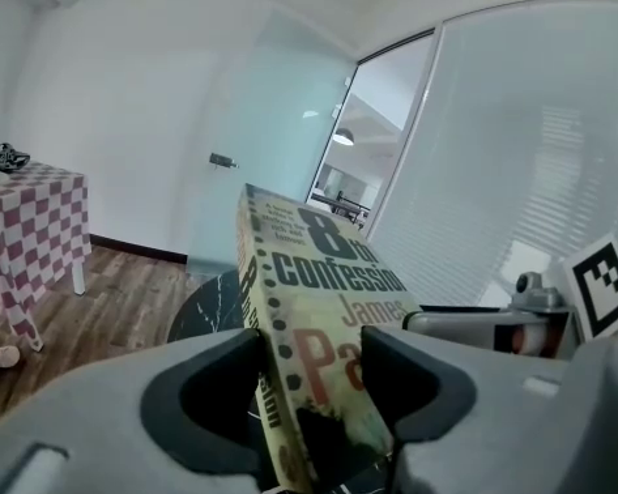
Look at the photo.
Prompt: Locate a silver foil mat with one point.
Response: I can't tell, because I don't see any silver foil mat.

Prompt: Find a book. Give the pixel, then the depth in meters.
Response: 294,297, 0.1 m

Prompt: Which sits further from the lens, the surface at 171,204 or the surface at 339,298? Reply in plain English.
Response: When the surface at 339,298 and the surface at 171,204 are compared by camera distance, the farther is the surface at 171,204.

